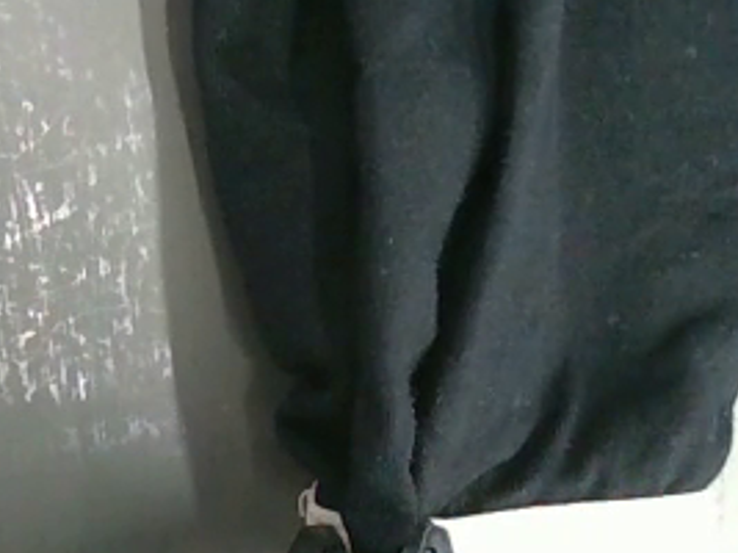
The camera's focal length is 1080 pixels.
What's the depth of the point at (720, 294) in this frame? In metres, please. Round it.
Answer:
It's roughly 0.15 metres from the lens.
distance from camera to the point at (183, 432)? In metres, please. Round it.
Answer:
Looks like 0.14 metres.
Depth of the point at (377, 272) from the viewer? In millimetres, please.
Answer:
132 millimetres.
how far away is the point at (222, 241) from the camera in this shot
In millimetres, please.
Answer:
That's 136 millimetres.
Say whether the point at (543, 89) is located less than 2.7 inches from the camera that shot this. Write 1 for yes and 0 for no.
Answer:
0
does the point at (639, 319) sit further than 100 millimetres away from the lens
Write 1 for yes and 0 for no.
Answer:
1
